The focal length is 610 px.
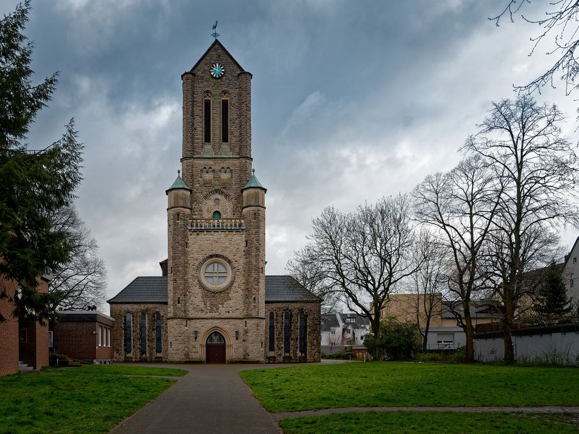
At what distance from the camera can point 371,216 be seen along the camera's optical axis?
42909mm

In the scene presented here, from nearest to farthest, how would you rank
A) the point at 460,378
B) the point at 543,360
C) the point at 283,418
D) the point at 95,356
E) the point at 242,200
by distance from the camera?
the point at 283,418 < the point at 460,378 < the point at 543,360 < the point at 95,356 < the point at 242,200

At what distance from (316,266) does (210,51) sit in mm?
23147

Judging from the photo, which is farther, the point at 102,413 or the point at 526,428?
the point at 102,413

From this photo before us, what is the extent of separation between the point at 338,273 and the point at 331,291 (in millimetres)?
1453

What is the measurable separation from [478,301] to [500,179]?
9340mm

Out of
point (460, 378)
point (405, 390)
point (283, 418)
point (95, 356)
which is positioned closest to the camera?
point (283, 418)

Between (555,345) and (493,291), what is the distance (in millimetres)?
5300

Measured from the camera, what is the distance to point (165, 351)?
49.8m

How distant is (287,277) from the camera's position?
55.7 metres

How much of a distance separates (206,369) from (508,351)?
696 inches

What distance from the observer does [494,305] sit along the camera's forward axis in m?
34.9

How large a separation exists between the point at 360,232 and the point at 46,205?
27147 mm

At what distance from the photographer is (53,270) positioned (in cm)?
1856

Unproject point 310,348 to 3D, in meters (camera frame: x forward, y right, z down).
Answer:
(51.39, 1.74, 11.19)

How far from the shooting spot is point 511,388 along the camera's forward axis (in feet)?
57.8

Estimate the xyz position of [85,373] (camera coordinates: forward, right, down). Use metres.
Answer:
(26.40, -8.94, 6.85)

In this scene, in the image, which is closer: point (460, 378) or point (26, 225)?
point (26, 225)

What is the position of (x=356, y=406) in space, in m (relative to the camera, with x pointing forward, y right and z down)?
(14.21, 1.56, 4.45)

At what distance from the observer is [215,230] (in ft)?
160

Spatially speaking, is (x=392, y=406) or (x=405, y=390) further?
(x=405, y=390)

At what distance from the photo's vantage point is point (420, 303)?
7993cm

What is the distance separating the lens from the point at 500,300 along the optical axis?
3985 centimetres
